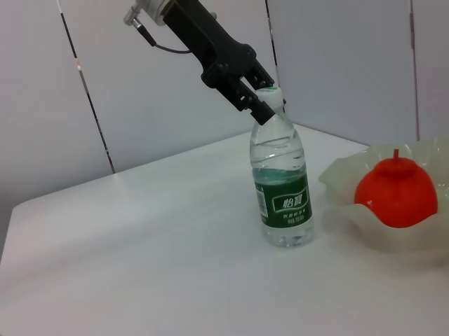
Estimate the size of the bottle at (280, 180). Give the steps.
Physical size ≈ 18.2 cm
Endpoints: (266, 88), (291, 246)
Size in the image = √((291 − 266)² + (246 − 88)²) = 160 px
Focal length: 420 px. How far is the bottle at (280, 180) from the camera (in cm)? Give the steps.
Depth = focal length × physical size / size in the image = 420 × 18.2 / 160 = 47.8 cm
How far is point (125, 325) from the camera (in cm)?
42.3
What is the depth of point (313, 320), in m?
0.375
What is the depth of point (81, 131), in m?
0.860
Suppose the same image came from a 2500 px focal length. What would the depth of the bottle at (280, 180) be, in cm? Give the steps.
Depth = focal length × physical size / size in the image = 2500 × 18.2 / 160 = 284.4 cm
